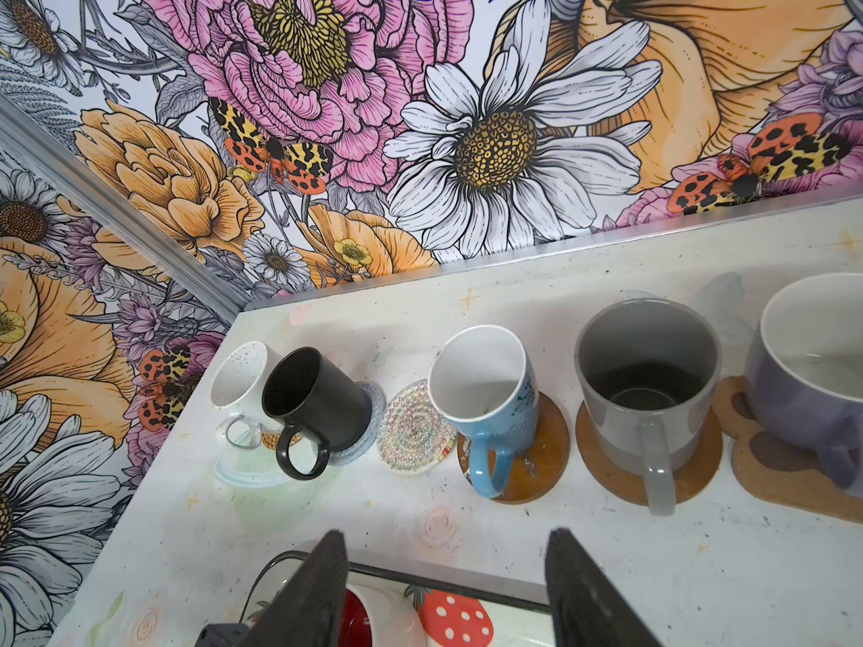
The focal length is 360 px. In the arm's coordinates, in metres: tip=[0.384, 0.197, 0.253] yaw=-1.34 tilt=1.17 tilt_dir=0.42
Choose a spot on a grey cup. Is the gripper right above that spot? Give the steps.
Grey cup: at (646, 370)
Where the gripper would land: (576, 610)
Error right in the image ≈ 0.096 m
Error up in the image ≈ 0.147 m
Image right, in the arm's axes = (cos(yaw), sin(yaw)) = (cos(-1.34), sin(-1.34)) = (0.229, -0.973)
Image up, in the arm's axes = (-sin(yaw), cos(yaw)) = (0.973, 0.229)
Move = error right × image right + error up × image up = 0.096 × (0.229, -0.973) + 0.147 × (0.973, 0.229) = (0.165, -0.060) m
Goal = tip + move = (0.384, 0.197) + (0.165, -0.060) = (0.549, 0.137) m
Distance to move = √(0.165² + (-0.060)²) = 0.176 m
Lined up (within 0.02 m)? 0.176 ≥ 0.02, so no
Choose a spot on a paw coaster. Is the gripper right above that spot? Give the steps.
Paw coaster: at (812, 492)
Where the gripper would land: (576, 610)
Error right in the image ≈ 0.173 m
Error up in the image ≈ 0.057 m
Image right, in the arm's axes = (cos(yaw), sin(yaw)) = (cos(-1.34), sin(-1.34)) = (0.229, -0.973)
Image up, in the arm's axes = (-sin(yaw), cos(yaw)) = (0.973, 0.229)
Move = error right × image right + error up × image up = 0.173 × (0.229, -0.973) + 0.057 × (0.973, 0.229) = (0.095, -0.155) m
Goal = tip + move = (0.384, 0.197) + (0.095, -0.155) = (0.479, 0.042) m
Distance to move = √(0.095² + (-0.155)²) = 0.182 m
Lined up (within 0.02 m)? 0.182 ≥ 0.02, so no
